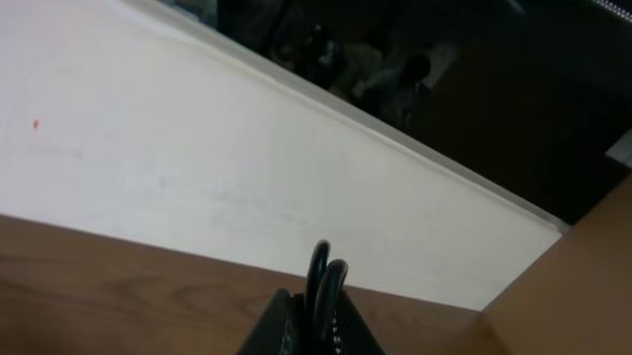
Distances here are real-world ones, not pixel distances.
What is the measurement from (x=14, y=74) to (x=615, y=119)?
126.9 cm

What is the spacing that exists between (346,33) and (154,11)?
1.031 ft

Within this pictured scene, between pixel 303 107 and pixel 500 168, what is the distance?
0.607 metres

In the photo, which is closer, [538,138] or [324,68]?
[324,68]

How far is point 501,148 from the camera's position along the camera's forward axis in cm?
86.6

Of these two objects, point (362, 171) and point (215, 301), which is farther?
point (362, 171)

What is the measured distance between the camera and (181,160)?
547 millimetres

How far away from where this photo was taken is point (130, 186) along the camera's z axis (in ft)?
1.786

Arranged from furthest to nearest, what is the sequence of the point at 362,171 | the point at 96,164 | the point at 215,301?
the point at 362,171 > the point at 215,301 > the point at 96,164

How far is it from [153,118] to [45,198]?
0.209 m

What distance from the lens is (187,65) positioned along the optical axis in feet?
1.552

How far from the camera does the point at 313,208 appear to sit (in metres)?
0.682

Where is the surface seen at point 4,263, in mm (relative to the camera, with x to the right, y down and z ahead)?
(-418, 115, 457)

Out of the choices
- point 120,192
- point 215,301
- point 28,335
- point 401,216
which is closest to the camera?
point 28,335

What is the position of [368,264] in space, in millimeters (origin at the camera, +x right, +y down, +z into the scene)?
(125, 206, 828)

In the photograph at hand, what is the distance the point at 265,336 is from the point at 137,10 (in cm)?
47.5

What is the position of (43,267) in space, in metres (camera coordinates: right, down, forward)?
(-0.383, 0.127, 0.480)

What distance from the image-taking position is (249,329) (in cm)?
59.0

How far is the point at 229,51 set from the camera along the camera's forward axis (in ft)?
1.608

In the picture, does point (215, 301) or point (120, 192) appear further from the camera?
point (215, 301)

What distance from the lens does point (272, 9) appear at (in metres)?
0.558

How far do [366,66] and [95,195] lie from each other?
512mm

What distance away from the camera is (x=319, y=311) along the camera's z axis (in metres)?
0.079
